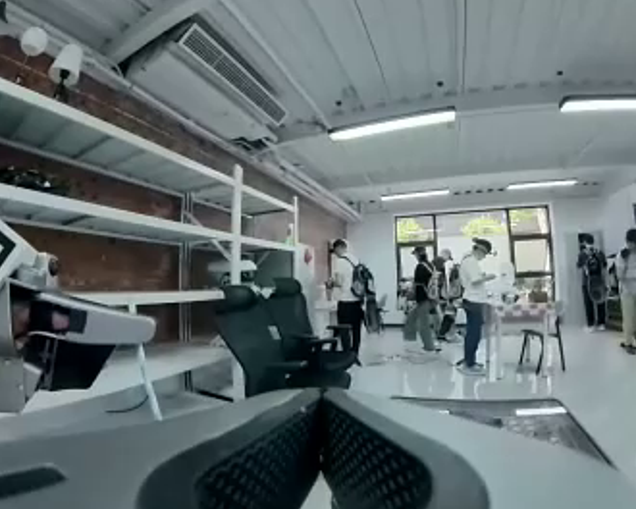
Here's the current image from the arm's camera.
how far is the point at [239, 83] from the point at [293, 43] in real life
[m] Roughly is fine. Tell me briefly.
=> Around 0.5 m.
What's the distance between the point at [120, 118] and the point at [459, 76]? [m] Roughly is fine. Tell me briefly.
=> They're about 2.9 m apart.
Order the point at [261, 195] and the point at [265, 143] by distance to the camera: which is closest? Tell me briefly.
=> Pretty sure it's the point at [261, 195].
